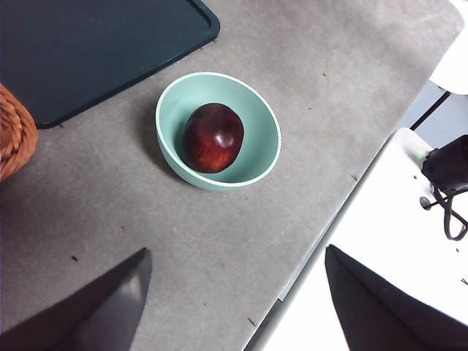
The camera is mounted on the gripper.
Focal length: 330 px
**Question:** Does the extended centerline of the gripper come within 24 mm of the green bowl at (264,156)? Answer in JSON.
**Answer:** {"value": false}

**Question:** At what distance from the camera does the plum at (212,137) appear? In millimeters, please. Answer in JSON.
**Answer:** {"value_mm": 297}

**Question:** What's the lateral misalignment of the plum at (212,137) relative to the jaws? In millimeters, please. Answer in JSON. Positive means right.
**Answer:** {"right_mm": -25}

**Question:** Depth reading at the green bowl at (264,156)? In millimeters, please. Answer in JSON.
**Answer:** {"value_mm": 340}

